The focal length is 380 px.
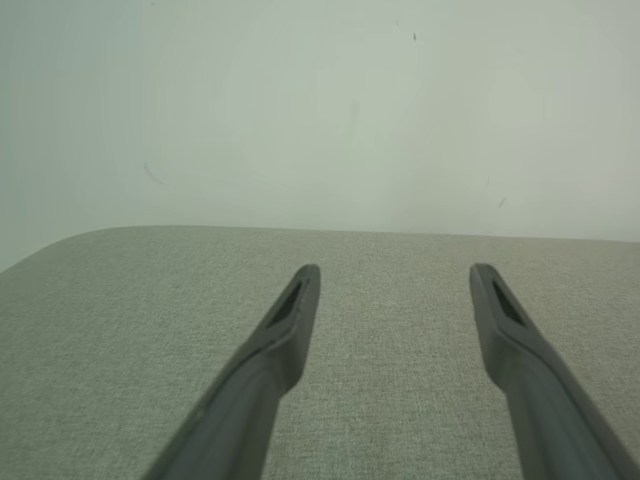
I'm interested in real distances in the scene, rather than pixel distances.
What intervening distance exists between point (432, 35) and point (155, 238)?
42.5 cm

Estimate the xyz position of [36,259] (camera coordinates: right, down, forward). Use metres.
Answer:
(-0.272, 0.019, 0.408)

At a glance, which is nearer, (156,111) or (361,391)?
(361,391)

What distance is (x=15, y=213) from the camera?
622 mm

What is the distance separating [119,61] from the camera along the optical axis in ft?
1.740

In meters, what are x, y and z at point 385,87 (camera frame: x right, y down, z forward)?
(0.090, -0.212, 0.514)

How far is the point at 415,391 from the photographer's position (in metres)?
0.221

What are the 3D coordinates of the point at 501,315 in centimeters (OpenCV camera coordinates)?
(4.0, 1.7, 7.8)

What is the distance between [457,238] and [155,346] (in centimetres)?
32.0

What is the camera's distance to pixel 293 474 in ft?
0.613

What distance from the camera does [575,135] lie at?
0.514m

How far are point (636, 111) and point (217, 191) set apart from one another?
2.118 ft

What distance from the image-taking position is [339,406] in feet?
0.709

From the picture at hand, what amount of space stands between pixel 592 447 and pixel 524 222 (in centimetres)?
60.1

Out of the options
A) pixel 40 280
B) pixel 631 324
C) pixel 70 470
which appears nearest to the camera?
pixel 70 470

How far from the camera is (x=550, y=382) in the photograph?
61mm

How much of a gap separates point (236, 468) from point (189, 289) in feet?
0.908

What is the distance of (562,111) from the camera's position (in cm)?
50.3

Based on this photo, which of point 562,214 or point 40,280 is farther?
point 562,214

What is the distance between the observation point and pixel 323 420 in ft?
0.690

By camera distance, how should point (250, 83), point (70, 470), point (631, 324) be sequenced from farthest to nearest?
point (250, 83)
point (631, 324)
point (70, 470)

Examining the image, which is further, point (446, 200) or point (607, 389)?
point (446, 200)

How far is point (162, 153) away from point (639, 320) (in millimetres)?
600
